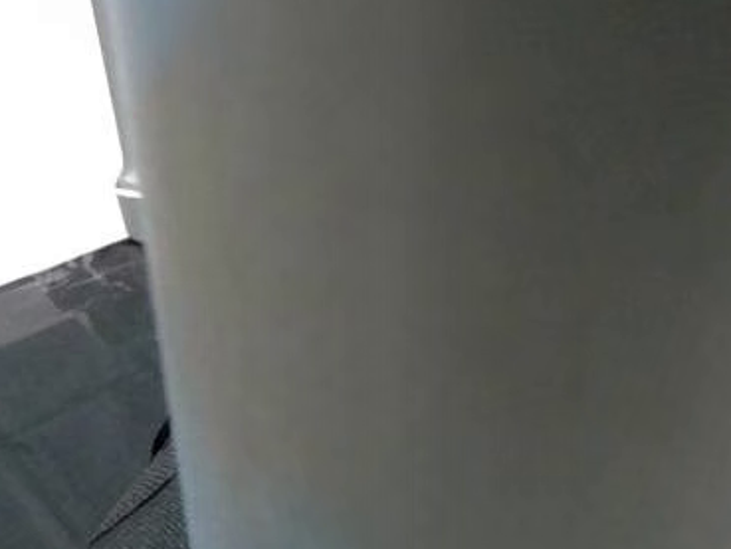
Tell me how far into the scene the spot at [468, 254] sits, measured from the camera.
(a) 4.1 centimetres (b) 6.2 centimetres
(a)
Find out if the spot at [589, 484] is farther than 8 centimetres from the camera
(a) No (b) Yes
(a)
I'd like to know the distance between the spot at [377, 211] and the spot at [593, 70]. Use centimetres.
1.3 centimetres
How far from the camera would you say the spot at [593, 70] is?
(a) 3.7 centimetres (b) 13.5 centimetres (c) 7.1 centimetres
(a)
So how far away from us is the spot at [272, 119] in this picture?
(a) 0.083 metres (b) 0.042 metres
(b)
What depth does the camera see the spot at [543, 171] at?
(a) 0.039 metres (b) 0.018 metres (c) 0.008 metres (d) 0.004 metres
(a)
